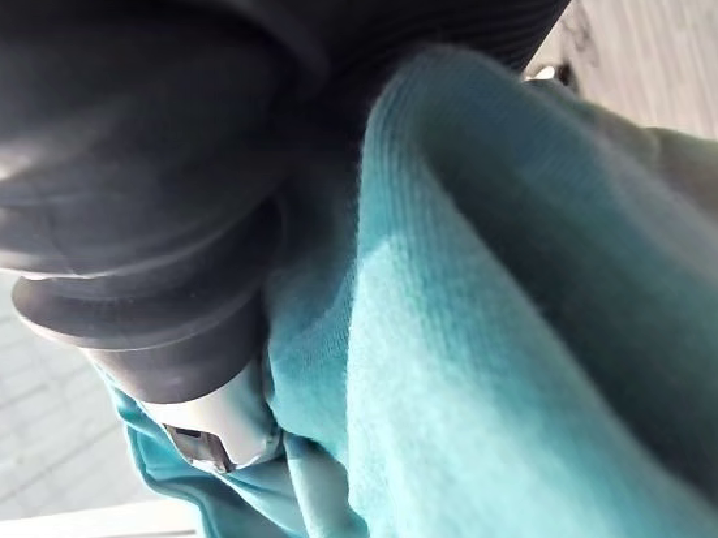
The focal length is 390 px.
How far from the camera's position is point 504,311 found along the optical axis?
4.7 cm

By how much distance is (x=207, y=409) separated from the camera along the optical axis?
0.246 ft

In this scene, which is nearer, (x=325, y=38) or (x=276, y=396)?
(x=325, y=38)

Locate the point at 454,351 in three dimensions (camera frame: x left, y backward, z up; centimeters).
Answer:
(-1.1, -4.7, -1.0)

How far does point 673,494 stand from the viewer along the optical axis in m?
0.04

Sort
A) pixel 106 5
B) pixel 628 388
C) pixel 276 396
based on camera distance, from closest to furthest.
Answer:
pixel 106 5, pixel 628 388, pixel 276 396

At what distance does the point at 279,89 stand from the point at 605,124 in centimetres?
5.1

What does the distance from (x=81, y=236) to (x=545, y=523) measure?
0.06 metres

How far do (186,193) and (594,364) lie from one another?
5.6cm

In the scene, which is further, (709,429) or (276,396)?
(276,396)

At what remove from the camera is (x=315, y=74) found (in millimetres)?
51

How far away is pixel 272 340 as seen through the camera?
0.235 ft

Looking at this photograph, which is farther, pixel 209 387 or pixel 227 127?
pixel 209 387

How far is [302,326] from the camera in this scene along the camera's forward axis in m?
0.07

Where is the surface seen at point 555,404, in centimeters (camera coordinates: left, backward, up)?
(-2.2, -4.4, -1.5)

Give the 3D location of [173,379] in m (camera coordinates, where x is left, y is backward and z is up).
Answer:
(0.033, -0.067, -0.020)

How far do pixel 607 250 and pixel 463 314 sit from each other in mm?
22

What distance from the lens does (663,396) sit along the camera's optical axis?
0.05 m

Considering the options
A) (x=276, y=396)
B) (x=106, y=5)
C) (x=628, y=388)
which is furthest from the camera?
(x=276, y=396)

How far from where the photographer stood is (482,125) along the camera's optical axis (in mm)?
53

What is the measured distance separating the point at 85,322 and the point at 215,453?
0.05 m

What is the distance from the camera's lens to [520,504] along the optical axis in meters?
0.04
